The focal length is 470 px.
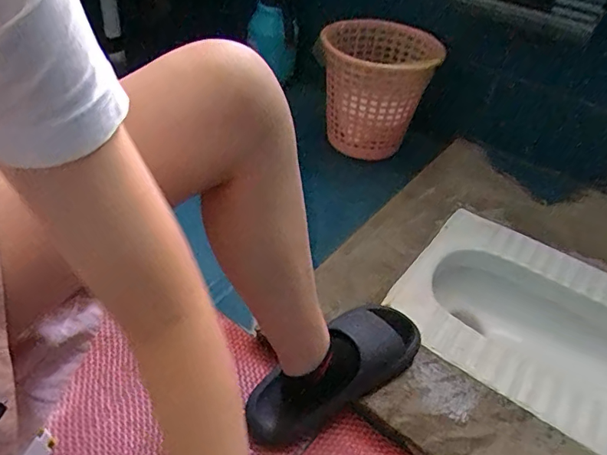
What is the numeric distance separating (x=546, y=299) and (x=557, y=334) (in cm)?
6.9

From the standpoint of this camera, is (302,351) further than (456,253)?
No

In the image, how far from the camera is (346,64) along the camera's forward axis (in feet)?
3.31

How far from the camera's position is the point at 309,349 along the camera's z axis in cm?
55.3

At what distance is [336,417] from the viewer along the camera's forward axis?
0.65 meters

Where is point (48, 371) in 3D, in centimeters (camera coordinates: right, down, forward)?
(-25.7, 14.6, 47.5)

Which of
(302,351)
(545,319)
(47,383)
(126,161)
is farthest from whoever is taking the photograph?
(545,319)

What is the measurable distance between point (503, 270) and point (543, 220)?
22.6 cm

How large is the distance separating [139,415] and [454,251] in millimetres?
644

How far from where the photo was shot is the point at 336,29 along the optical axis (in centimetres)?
106.9

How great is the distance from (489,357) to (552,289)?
0.27m

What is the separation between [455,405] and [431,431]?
57 millimetres

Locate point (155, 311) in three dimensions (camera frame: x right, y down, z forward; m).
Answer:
(-0.090, 0.051, 0.285)

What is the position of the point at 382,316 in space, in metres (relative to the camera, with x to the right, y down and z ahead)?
(0.117, 0.132, 0.696)

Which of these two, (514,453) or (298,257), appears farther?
(514,453)

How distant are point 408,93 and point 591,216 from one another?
0.51 m

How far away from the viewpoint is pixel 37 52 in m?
0.21

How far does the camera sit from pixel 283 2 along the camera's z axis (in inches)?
46.19

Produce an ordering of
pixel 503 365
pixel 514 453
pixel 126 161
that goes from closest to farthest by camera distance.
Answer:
1. pixel 126 161
2. pixel 514 453
3. pixel 503 365

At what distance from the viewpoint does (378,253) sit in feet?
2.89

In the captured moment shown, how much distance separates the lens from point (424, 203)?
102.0cm

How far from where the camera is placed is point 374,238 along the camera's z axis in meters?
0.91

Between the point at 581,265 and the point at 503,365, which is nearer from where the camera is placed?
the point at 503,365
